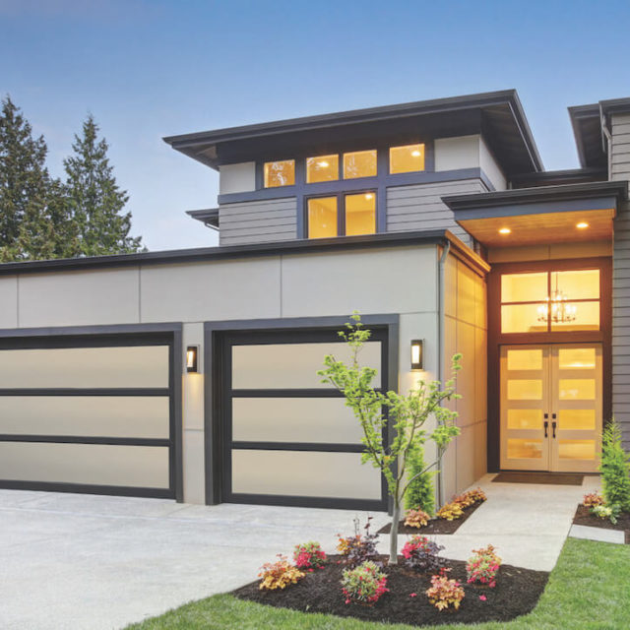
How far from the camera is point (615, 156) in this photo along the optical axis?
34.9ft

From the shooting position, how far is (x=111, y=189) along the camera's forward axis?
36.1 m

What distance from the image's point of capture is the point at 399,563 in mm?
5820

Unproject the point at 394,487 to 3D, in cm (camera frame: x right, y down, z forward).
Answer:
(66, 144, 578)

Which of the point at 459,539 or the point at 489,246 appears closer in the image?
the point at 459,539

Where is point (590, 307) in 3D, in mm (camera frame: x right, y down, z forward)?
(4658, -125, 11711)

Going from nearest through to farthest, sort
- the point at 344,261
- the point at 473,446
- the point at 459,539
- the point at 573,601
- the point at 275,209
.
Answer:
1. the point at 573,601
2. the point at 459,539
3. the point at 344,261
4. the point at 473,446
5. the point at 275,209

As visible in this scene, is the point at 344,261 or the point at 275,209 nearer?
the point at 344,261

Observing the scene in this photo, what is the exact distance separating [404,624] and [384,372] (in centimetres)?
449

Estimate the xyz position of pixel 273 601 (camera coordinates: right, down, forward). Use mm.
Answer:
(-313, 2147, 5176)

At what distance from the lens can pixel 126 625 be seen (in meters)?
4.76

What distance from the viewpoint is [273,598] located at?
5223 mm

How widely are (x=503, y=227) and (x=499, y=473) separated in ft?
13.9

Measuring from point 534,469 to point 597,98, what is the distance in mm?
45444

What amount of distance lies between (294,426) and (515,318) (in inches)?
192

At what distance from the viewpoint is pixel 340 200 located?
43.0 ft

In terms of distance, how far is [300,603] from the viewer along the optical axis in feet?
16.8

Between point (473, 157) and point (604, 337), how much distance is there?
3.81 metres

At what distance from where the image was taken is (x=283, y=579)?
17.7ft

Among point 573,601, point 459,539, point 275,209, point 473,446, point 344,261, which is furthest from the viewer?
point 275,209

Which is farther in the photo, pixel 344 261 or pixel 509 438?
pixel 509 438

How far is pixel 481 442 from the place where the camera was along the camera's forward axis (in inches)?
453

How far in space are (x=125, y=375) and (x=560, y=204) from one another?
22.2 feet
